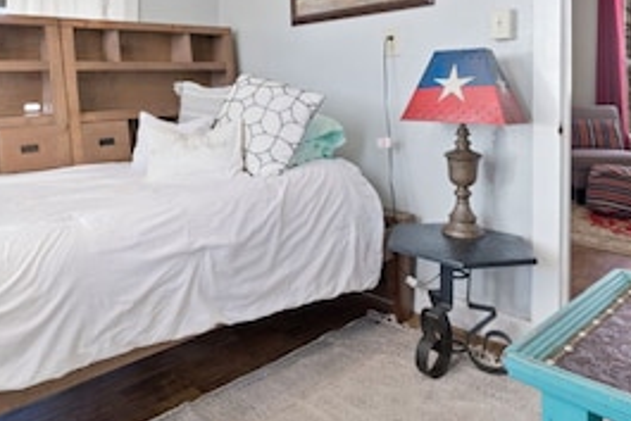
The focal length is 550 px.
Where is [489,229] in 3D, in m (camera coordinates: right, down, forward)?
(0.71, 0.04, 2.56)

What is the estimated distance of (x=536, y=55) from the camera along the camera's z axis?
2.28 meters

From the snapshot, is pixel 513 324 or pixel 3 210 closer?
pixel 3 210

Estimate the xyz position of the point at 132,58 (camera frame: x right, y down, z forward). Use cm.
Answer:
(-111, -91, 303)

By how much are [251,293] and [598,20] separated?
5661 mm

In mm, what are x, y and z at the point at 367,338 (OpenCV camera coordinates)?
(184, 507, 2580)

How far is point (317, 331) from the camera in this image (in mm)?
2610

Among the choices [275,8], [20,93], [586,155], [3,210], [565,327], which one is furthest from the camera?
[586,155]

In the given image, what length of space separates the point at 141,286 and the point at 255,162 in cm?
77

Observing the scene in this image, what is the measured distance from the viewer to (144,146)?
2.46m

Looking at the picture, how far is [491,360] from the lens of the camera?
245cm

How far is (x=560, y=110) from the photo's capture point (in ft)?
7.50

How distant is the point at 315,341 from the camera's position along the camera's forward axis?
8.27 feet

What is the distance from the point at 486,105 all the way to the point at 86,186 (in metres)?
1.55

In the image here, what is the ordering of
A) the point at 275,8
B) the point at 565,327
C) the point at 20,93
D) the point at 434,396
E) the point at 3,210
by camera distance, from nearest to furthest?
the point at 565,327 → the point at 3,210 → the point at 434,396 → the point at 20,93 → the point at 275,8

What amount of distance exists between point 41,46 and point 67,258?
64.7 inches

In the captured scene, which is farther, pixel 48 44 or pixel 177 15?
pixel 177 15

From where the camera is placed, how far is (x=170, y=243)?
1.74 m

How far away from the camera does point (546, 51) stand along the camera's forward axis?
2.25m

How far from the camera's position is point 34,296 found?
140 cm

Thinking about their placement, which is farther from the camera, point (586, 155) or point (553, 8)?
point (586, 155)

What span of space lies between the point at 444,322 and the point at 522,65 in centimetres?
107

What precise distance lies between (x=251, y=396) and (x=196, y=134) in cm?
105
